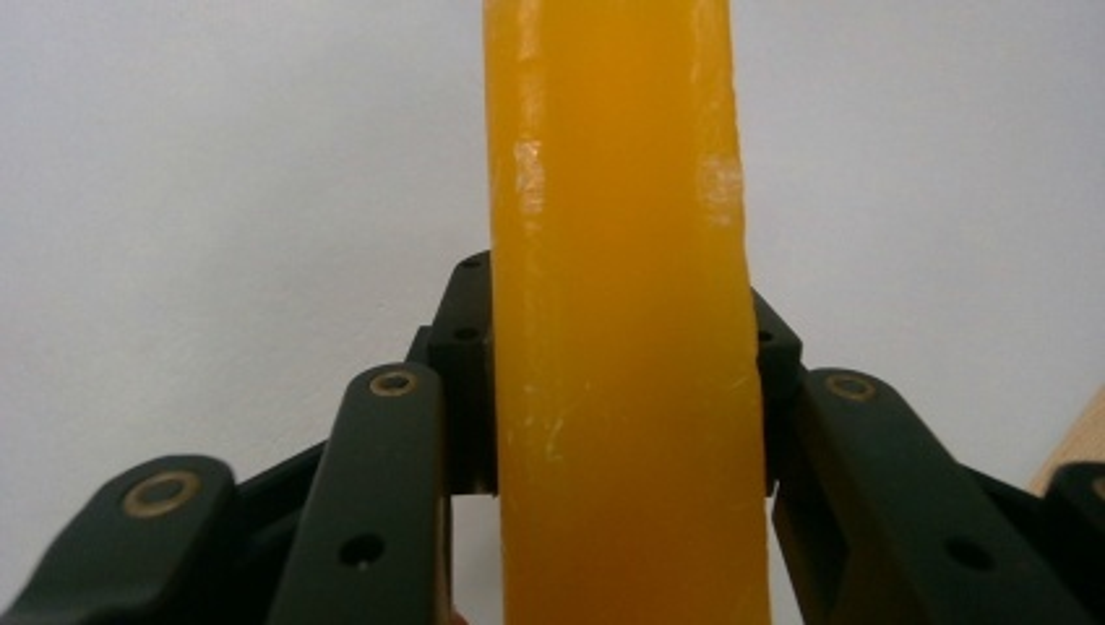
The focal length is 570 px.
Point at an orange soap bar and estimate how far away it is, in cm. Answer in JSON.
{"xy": [626, 384], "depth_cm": 7.3}
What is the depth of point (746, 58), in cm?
20.0
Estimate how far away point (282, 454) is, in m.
0.17
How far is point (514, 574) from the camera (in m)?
0.07
